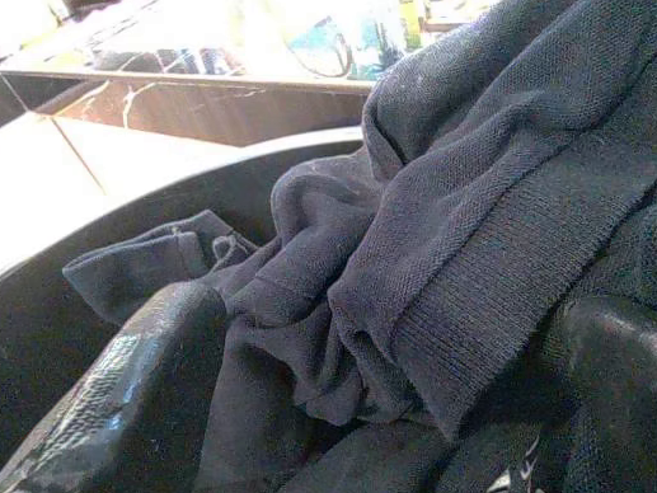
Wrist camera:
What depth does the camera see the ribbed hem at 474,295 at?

10.6cm

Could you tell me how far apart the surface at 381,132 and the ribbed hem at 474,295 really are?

8.6cm

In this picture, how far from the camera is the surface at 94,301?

24.1cm

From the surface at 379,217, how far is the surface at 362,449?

9.4cm

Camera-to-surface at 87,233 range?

24.5cm

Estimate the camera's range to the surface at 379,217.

13.5cm

